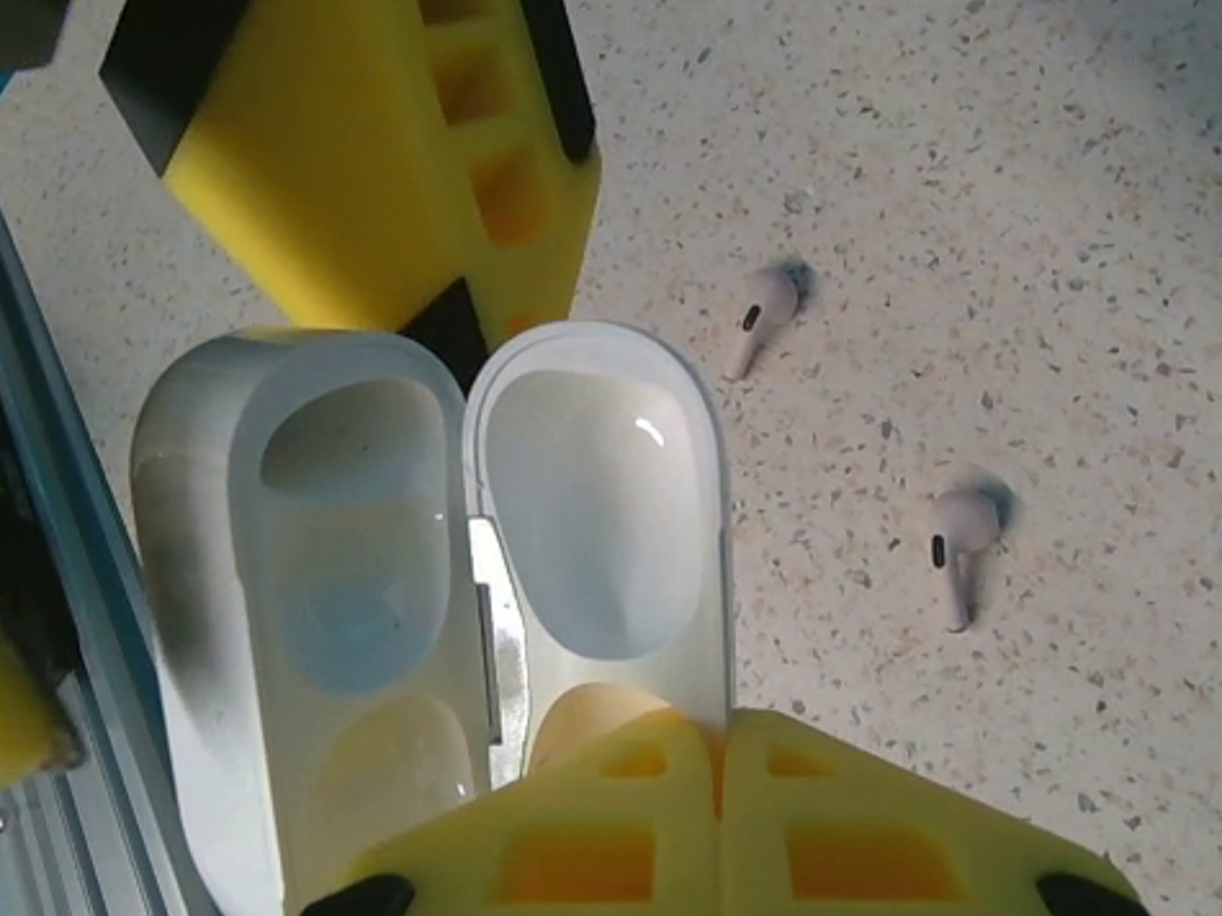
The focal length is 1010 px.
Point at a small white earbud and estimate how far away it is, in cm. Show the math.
Location: (773, 297)
Opposite edges: (747, 371), (781, 269)
Size in pixels = sqrt((781 - 747)^2 + (371 - 269)^2) = 108 px
Physical size: about 3.0 cm
Depth = focal length * physical size / size in pixels = 1010 * 3.0 / 108 = 28.1 cm
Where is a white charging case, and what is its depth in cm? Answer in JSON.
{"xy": [310, 469], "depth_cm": 7.8}
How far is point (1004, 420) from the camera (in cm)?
24.5
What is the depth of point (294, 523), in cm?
7.7
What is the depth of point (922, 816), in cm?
7.0
